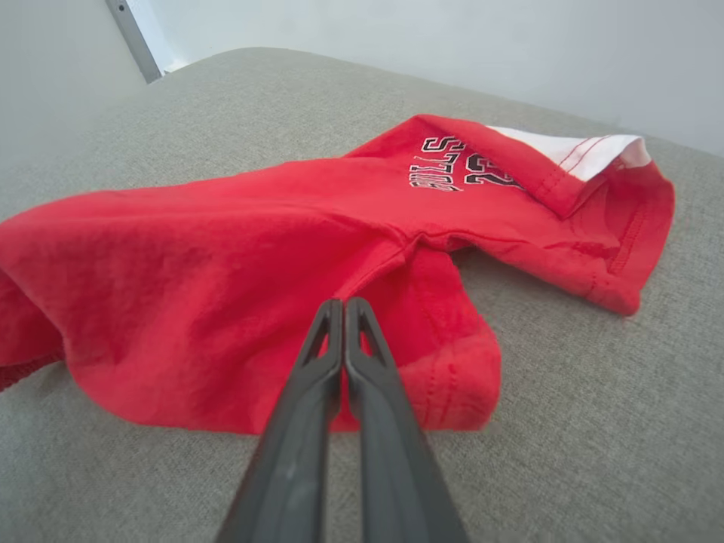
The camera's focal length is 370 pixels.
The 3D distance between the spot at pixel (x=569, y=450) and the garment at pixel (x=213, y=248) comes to 5.2 inches.
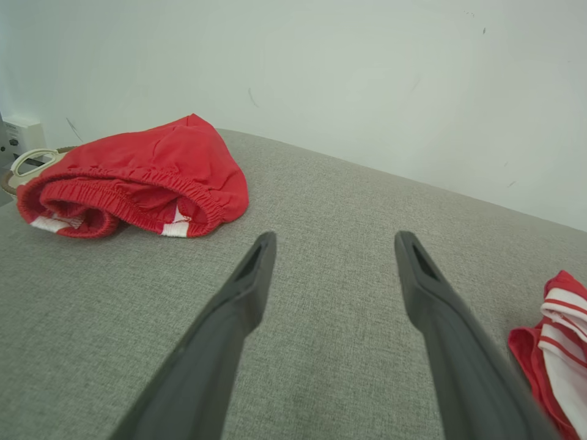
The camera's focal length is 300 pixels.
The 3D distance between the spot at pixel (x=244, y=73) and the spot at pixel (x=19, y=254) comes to 18.7 inches.
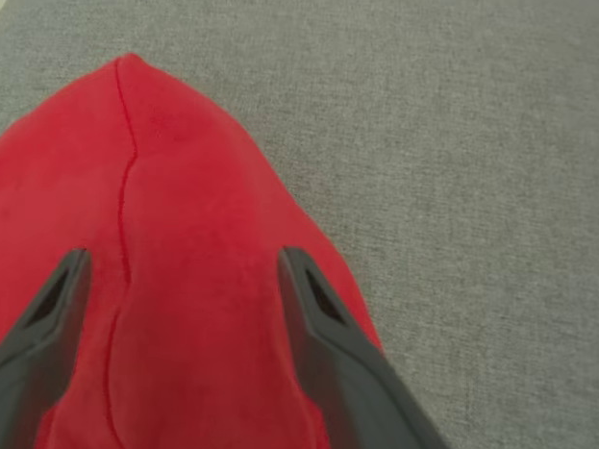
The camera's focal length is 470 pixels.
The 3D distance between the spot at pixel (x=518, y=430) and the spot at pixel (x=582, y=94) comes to 5.9 inches.
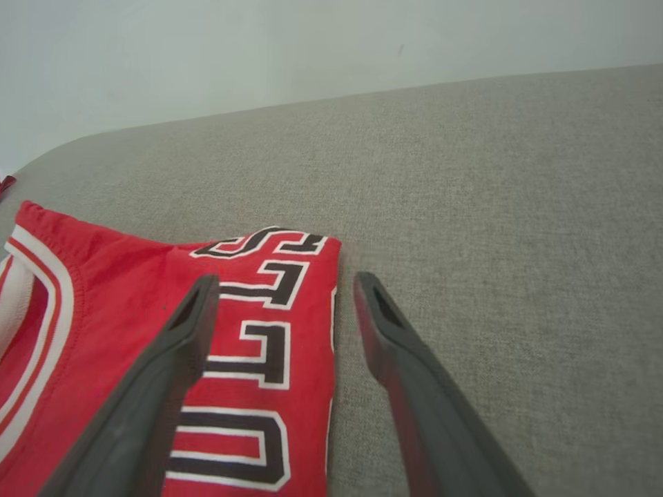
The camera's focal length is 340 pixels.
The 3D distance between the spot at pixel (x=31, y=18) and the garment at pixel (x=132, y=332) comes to 29.5 inches.
